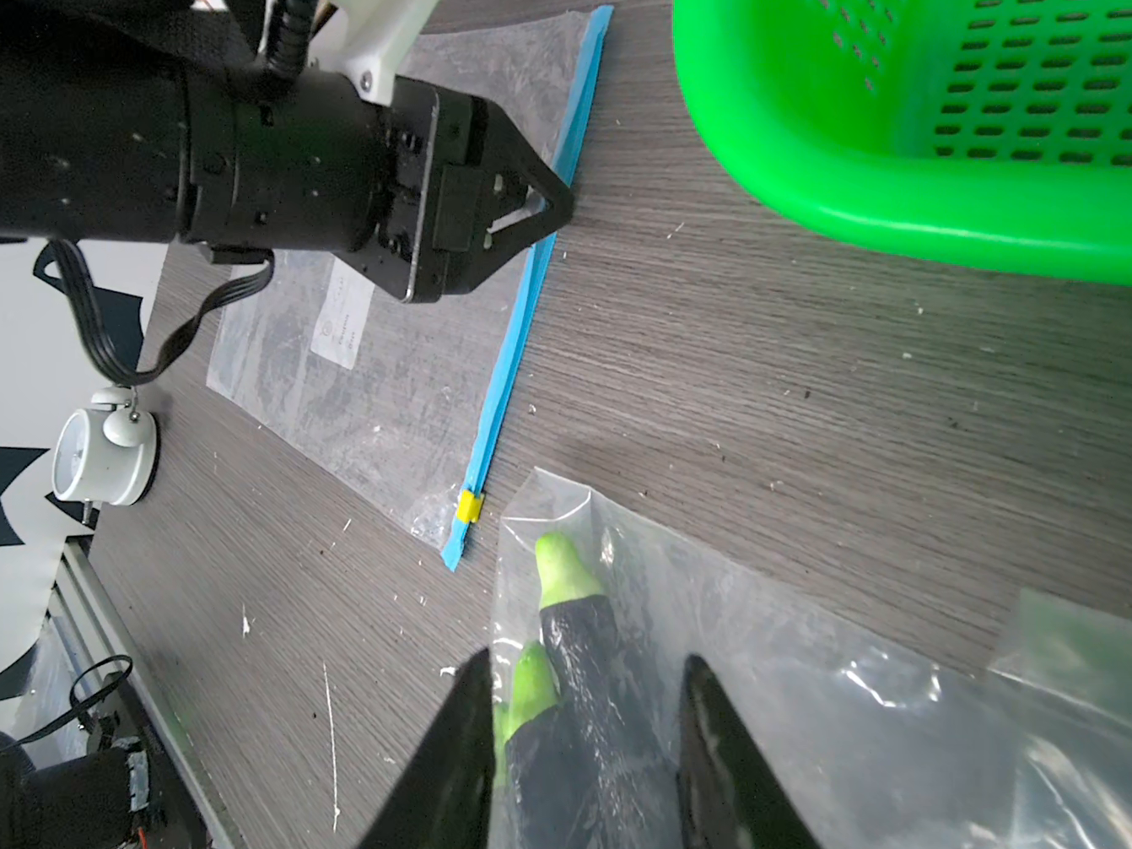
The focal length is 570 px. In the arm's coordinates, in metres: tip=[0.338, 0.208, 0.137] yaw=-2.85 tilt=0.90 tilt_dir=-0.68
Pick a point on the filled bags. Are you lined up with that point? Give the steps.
Filled bags: at (779, 681)
Spot straight below the gripper: (597, 681)
Offset right in the image ≈ -0.010 m (measured in the arm's xy plane; from this camera angle, the point appears right of the landing spot)
Offset up in the image ≈ -0.025 m
Image right, in the arm's axes = (cos(yaw), sin(yaw)) = (cos(-2.85), sin(-2.85)) = (-0.958, -0.287)
Image up, in the arm's axes = (-sin(yaw), cos(yaw)) = (0.287, -0.958)
Move = offset right · image right + offset up · image up = -0.010 · (-0.958, -0.287) + (-0.025) · (0.287, -0.958) = (0.002, 0.027) m
Goal = tip + move = (0.338, 0.208) + (0.002, 0.027) = (0.340, 0.235) m
Length of the move = √(0.002² + 0.027²) = 0.027 m
Lined up (within 0.02 m)? 0.027 ≥ 0.02, so no
